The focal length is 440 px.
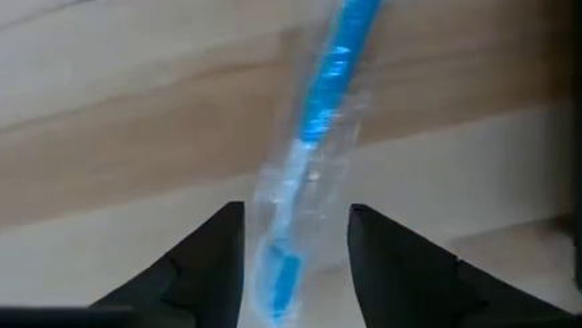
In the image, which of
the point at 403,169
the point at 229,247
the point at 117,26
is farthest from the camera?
the point at 403,169

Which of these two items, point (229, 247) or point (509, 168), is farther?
point (509, 168)

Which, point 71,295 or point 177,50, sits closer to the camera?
point 177,50

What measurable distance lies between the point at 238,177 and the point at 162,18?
56mm

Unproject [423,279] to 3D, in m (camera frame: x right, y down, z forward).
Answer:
(0.020, 0.018, 0.070)

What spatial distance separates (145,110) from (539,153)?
0.132 metres

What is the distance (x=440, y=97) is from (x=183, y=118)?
8.3 centimetres

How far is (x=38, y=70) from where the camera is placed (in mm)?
127

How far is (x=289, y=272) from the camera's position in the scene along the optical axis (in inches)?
6.24

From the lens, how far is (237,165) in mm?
145

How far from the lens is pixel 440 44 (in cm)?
13.6

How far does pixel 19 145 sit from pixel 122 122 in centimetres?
3.6

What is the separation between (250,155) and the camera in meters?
0.144

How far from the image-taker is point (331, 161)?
14.7 cm

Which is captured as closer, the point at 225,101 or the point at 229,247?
the point at 229,247

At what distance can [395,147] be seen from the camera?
147 millimetres

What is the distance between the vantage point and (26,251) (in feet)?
0.492

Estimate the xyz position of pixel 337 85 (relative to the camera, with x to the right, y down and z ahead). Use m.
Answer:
(0.014, -0.025, 0.137)

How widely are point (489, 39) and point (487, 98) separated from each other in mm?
19

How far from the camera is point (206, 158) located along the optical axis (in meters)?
0.143

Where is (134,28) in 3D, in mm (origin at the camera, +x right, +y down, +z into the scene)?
(-47, -41, 125)

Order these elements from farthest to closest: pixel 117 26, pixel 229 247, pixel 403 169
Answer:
pixel 403 169 > pixel 117 26 > pixel 229 247
